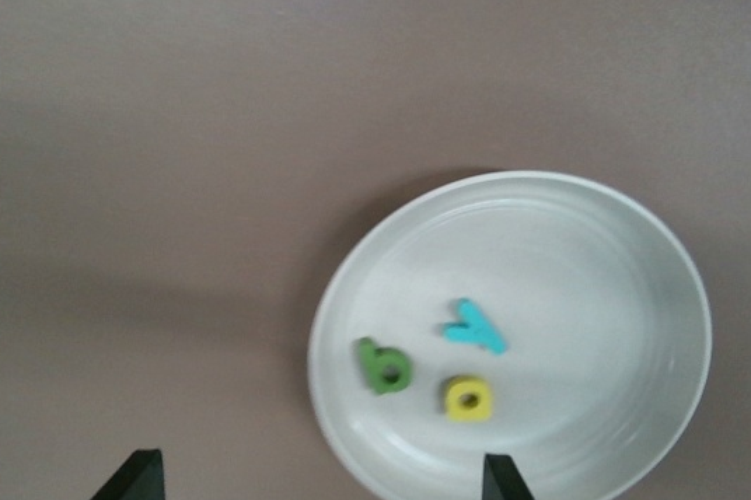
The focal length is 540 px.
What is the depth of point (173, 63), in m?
0.254
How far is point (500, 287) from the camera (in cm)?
27.9
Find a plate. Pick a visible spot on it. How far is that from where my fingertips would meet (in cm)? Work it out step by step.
Where the fingertips would meet: pixel (327, 465), depth: about 16.4 cm
Plate: pixel (591, 293), depth: about 27.8 cm
Ahead = object depth - fingertip depth = 27.8 - 16.4 = 11.4 cm
Right of the fingertips: about 12.8 cm
Down from the fingertips: about -4.7 cm
Straight-line distance = sqrt(ahead^2 + right^2 + down^2) = sqrt(11.4^2 + 12.8^2 + (-4.7)^2) = 17.8 cm
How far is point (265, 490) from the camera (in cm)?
32.6
